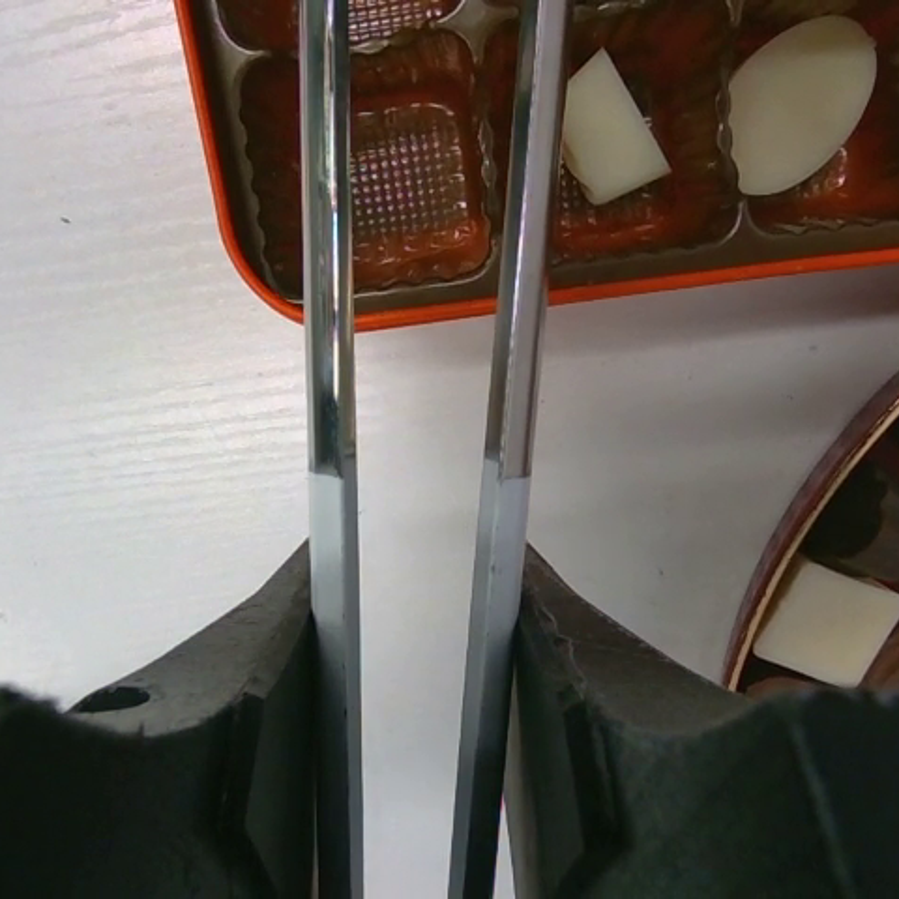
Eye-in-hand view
- Determine if the end effector, advanced 0.007 m along its pointing direction, would still be short of the dark chocolate located at x=868, y=538. True or false?
- True.
- how much left or right till im lined up with the dark chocolate located at x=868, y=538
Measure in m.
- Right by 0.101 m.
